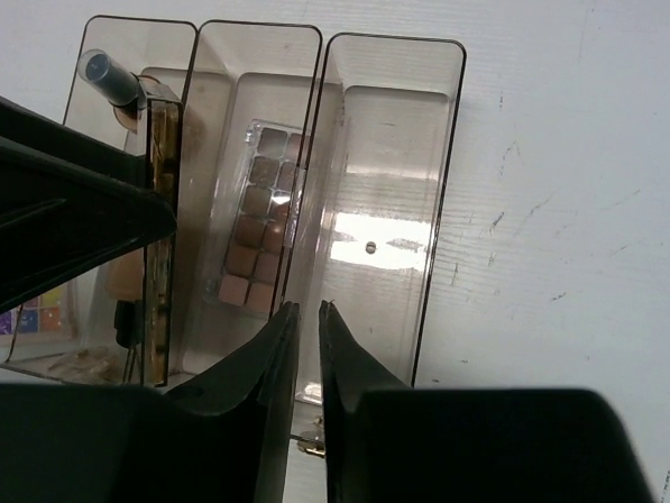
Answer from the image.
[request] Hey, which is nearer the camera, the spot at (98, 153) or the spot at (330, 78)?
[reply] spot at (98, 153)
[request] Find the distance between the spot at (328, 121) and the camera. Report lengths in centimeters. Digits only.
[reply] 28.2
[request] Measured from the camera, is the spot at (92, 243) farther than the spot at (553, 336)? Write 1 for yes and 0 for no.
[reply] 0
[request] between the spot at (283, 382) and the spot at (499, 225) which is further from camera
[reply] spot at (499, 225)
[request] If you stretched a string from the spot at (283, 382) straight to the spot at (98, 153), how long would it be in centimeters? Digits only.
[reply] 14.6
